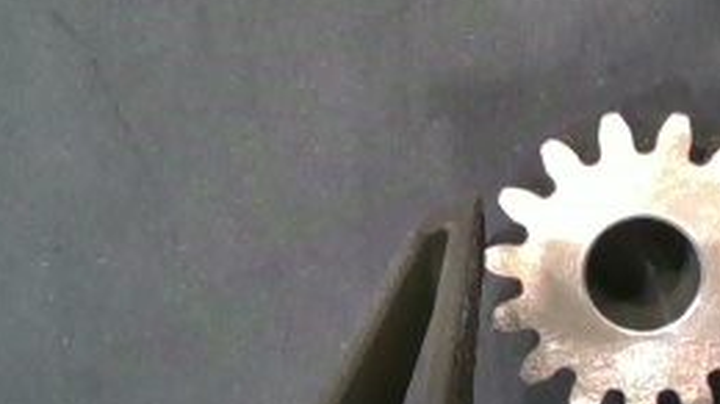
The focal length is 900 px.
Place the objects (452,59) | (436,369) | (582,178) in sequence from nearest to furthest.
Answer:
(436,369) → (582,178) → (452,59)

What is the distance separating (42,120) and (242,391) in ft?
0.174

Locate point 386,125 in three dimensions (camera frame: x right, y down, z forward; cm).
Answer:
(0.5, -1.2, 14.2)

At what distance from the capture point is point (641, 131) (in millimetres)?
132

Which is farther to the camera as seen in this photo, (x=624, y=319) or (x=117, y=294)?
(x=117, y=294)

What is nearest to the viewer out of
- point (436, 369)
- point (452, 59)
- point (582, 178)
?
point (436, 369)

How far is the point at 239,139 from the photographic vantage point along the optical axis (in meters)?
0.148

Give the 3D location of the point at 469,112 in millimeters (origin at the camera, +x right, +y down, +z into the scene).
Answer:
(17, -14, 138)

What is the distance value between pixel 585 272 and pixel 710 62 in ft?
0.126

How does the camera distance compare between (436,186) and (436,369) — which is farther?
(436,186)

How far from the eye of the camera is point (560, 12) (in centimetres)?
13.3

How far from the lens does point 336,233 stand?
0.146 metres

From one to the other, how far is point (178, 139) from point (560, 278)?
0.215 ft

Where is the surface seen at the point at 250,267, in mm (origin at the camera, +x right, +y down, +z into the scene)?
(-17, 11, 150)

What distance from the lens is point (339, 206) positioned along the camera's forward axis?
0.146m

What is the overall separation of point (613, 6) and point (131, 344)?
9.4 centimetres

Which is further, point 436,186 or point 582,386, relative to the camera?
point 436,186

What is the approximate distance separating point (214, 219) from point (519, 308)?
0.054m

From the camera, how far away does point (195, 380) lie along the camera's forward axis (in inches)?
6.12

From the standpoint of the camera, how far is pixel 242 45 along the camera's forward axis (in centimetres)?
14.6

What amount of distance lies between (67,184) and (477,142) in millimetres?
66

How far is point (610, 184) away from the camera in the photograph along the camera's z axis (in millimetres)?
117

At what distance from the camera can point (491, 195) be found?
5.46 inches
